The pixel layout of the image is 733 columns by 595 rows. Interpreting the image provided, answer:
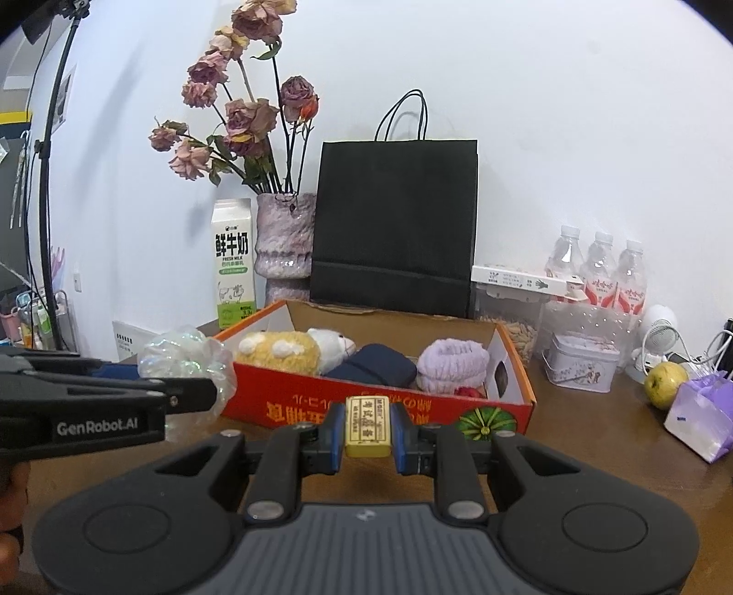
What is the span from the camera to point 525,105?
0.44 m

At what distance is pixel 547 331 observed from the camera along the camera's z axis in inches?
18.83

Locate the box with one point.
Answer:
(320, 407)

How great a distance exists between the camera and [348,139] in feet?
1.86

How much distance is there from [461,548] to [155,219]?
3.491 ft

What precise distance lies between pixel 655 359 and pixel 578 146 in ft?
1.25

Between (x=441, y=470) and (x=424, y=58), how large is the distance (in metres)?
0.67

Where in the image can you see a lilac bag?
[701, 416]

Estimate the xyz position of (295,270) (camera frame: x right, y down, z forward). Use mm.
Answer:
(-120, -99, 555)

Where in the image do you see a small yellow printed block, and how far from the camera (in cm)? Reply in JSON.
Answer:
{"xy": [368, 425], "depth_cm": 11.3}

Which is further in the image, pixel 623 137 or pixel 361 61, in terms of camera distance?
pixel 361 61

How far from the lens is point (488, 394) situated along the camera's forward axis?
0.39 meters

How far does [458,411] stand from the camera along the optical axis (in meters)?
0.27

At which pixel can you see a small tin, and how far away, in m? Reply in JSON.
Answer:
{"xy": [579, 366], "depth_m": 0.406}

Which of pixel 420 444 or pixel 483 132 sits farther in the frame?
pixel 483 132

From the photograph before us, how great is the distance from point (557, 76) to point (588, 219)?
0.866ft

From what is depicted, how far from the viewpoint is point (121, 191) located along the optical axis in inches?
33.75

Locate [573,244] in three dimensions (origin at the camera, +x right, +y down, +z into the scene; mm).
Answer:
(327, -136, 458)

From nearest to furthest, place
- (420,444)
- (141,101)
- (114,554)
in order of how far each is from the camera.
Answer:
1. (114,554)
2. (420,444)
3. (141,101)

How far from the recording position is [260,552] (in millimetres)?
44

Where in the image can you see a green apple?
(664, 377)

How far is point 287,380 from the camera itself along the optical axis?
29.2 cm
